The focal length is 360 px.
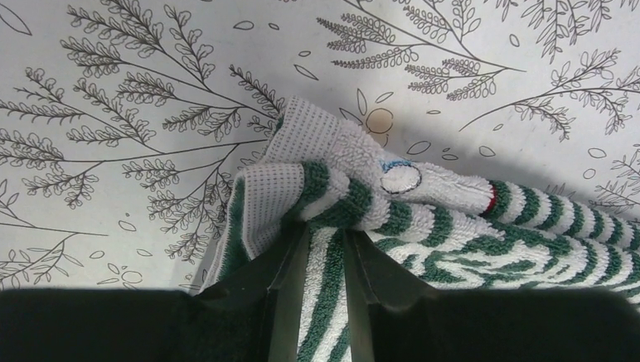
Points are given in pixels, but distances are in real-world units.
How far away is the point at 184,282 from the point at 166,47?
0.345 ft

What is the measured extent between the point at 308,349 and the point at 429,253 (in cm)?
7.9

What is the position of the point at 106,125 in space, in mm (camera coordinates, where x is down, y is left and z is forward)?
(-19, 71, 121)

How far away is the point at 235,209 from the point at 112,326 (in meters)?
0.093

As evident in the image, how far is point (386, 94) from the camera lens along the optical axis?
12.8cm

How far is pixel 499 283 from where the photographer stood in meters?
0.174

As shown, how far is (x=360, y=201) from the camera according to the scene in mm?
123

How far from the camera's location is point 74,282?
0.156 metres

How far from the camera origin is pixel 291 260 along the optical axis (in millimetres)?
99

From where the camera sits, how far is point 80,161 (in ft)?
0.414

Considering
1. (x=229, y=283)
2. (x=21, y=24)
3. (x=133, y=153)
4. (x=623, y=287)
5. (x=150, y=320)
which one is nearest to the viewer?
(x=150, y=320)

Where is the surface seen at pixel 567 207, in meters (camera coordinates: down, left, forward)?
(0.012, -0.113, 0.158)

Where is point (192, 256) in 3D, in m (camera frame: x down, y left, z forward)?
(0.033, 0.055, 0.158)

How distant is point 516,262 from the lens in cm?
15.0

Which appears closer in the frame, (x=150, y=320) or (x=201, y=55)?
(x=150, y=320)

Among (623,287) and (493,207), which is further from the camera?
(623,287)

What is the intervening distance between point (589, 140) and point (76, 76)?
19.9 centimetres

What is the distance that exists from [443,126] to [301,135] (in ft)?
0.188

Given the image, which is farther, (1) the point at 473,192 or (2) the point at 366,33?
(1) the point at 473,192

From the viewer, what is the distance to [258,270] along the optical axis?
3.53 inches

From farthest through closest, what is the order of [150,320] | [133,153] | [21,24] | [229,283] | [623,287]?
[623,287], [133,153], [21,24], [229,283], [150,320]

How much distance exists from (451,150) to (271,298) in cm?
10.5

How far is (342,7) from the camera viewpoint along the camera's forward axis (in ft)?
0.361
